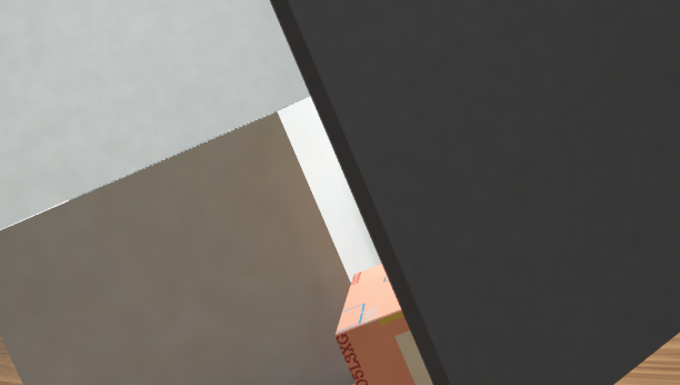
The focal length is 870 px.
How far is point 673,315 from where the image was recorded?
0.262 metres

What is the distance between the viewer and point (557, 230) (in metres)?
0.242

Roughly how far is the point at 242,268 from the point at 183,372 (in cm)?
10.4

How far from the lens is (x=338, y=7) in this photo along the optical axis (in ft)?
0.703

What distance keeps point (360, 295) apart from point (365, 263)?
0.162 meters

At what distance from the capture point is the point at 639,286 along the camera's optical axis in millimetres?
256

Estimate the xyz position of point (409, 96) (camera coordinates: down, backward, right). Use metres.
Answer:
(-0.025, -0.222, 0.018)

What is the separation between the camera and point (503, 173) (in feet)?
0.771

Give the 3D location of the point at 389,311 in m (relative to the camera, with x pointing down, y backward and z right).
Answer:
(0.070, -0.518, 0.029)

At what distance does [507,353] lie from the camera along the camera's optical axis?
22.9 centimetres

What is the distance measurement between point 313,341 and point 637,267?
453 mm

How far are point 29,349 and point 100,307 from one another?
0.078 m

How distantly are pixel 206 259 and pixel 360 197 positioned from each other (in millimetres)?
485

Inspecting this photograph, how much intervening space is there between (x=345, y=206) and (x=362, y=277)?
134mm

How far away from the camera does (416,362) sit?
1.689 feet

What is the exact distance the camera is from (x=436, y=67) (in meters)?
0.227

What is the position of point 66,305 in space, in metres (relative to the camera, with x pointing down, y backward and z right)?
(0.094, -0.713, -0.227)

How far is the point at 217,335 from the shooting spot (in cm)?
69.8
